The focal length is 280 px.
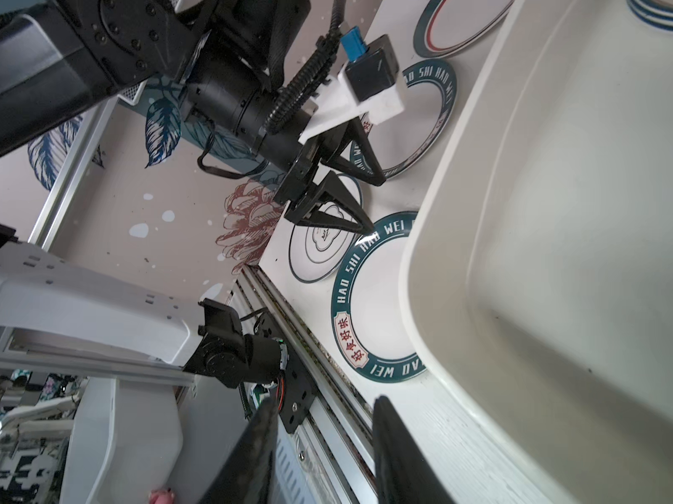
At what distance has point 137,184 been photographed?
545mm

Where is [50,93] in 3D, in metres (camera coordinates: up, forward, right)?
(0.105, 0.190, -0.203)

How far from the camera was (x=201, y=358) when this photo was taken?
34.3 cm

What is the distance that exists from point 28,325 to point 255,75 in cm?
30.2

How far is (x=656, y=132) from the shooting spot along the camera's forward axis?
8.19 inches

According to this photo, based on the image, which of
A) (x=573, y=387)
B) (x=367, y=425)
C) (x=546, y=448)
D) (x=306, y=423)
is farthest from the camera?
(x=306, y=423)

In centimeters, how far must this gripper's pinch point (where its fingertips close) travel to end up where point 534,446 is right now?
12.1

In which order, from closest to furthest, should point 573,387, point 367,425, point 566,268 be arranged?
1. point 573,387
2. point 566,268
3. point 367,425

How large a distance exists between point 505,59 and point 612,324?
0.628 ft

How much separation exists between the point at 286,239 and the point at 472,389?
46.1 cm

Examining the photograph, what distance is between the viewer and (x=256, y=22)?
224 millimetres

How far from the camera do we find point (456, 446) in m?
0.238

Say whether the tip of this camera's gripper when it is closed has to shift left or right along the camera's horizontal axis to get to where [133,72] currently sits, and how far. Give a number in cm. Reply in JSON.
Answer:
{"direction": "left", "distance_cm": 14.5}

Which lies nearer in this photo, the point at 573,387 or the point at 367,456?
the point at 573,387

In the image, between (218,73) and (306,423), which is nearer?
(218,73)

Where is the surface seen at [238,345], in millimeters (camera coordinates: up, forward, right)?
(-113, 361, -127)

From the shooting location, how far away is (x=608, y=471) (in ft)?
0.503

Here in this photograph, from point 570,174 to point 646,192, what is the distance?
4.7 centimetres

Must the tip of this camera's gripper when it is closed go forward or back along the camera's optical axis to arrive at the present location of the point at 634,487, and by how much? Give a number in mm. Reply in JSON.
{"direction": "forward", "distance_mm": 57}

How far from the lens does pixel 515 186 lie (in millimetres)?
255

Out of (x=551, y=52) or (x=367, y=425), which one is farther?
(x=367, y=425)

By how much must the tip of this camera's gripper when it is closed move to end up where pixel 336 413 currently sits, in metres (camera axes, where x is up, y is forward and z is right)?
(-0.130, 0.243, 0.005)

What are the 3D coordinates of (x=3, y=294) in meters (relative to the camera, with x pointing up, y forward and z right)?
(-0.034, 0.233, -0.289)

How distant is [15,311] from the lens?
24.2 centimetres

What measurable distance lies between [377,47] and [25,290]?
34.8cm

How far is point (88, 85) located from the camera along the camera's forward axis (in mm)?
195

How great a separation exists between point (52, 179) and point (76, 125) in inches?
3.91
